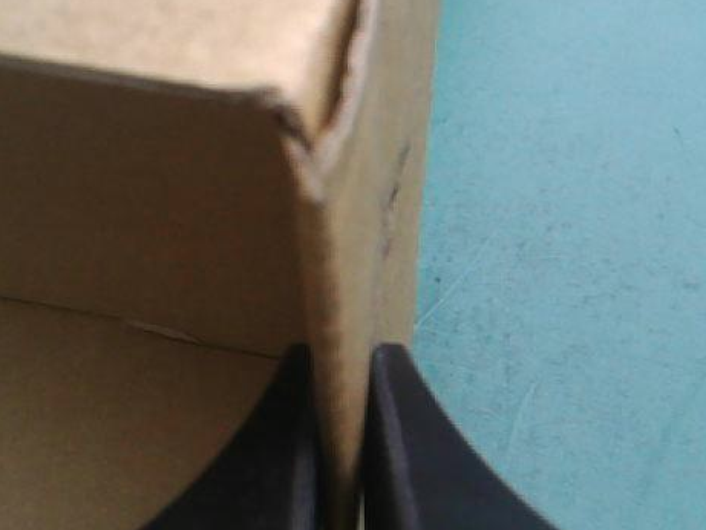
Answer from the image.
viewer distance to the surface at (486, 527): 7.4 cm
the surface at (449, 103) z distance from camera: 31.6 cm
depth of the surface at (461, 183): 29.7 cm
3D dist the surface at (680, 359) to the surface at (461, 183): 9.9 cm
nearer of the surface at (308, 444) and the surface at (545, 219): The surface at (308, 444)
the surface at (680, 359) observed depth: 25.9 cm
